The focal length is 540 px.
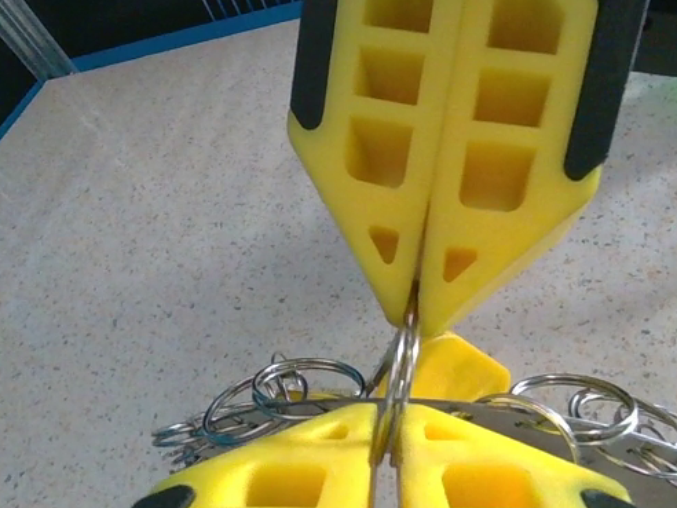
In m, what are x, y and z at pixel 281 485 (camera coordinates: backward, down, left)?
(-0.074, 0.031, 0.008)

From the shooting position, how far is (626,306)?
10.69 inches

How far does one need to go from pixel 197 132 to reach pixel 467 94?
1.553 feet

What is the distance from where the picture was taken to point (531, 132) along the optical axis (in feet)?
0.254

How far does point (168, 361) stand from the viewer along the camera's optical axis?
352 mm

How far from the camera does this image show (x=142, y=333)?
1.233 ft

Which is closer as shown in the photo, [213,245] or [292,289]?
[292,289]

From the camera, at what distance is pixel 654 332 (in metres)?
0.259

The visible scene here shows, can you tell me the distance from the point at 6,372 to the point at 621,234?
0.420 m

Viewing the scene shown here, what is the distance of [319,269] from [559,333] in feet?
0.513

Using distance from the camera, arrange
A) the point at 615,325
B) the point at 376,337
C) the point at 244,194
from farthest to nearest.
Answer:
the point at 244,194, the point at 376,337, the point at 615,325

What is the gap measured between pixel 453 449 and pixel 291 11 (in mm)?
653

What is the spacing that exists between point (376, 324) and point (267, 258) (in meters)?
0.104

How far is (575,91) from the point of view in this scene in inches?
2.94

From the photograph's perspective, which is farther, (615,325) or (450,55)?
(615,325)

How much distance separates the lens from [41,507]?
1.041 ft

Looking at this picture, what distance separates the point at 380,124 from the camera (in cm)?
8.4

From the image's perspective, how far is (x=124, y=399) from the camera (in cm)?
34.5

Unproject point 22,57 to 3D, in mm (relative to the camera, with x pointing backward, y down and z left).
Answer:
(-731, -263, 420)

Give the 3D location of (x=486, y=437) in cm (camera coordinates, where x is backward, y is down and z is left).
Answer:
(-7.7, 2.7, -2.1)

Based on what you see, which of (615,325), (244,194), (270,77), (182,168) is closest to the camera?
(615,325)

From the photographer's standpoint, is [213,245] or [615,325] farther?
[213,245]

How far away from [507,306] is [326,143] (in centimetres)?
23.5
